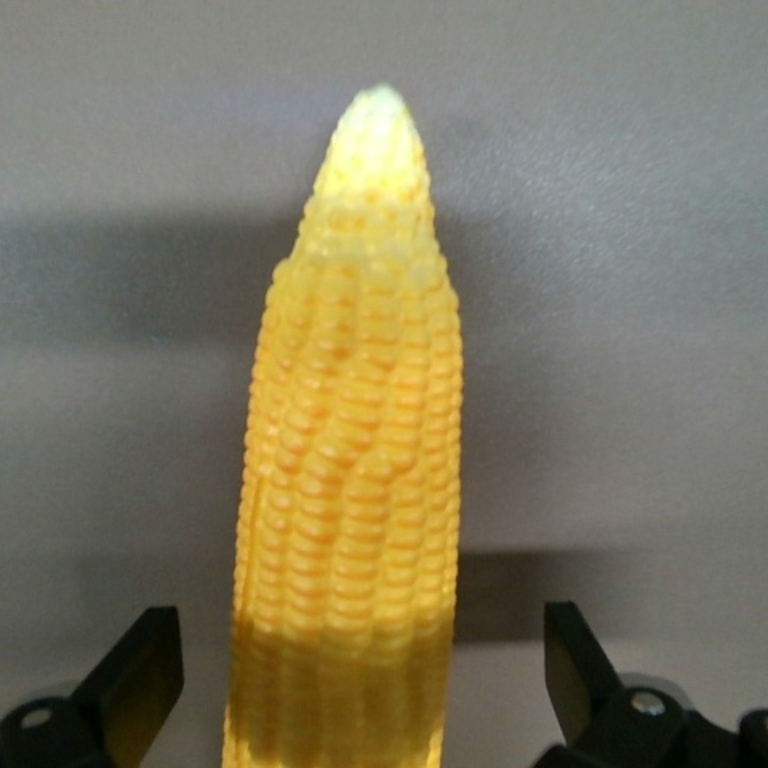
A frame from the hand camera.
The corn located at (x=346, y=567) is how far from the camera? 11.7 centimetres
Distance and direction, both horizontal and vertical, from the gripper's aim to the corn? 0.1 centimetres left; 3.1 centimetres up
